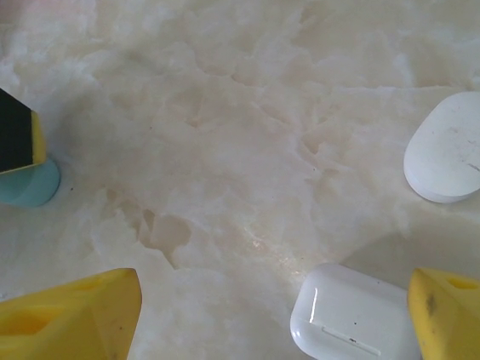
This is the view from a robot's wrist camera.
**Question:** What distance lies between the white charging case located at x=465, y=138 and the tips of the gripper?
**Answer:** approximately 12.3 cm

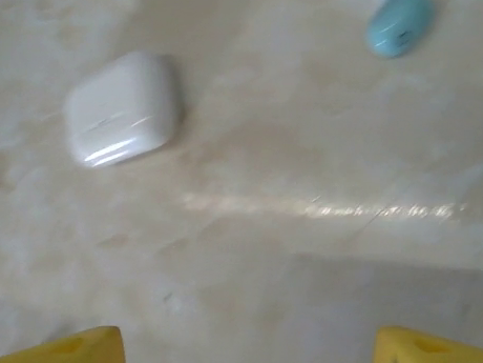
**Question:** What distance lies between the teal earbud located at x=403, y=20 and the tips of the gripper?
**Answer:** approximately 10.7 cm

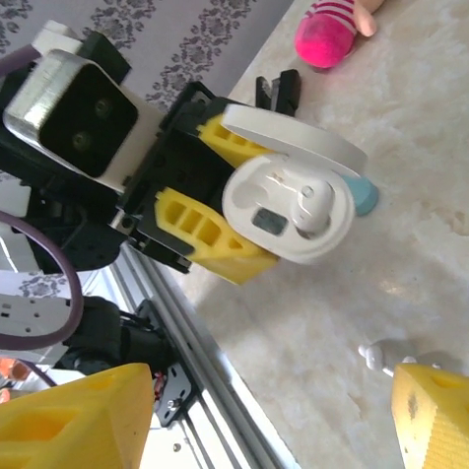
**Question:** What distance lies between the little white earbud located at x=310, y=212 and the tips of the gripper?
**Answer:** approximately 7.2 cm

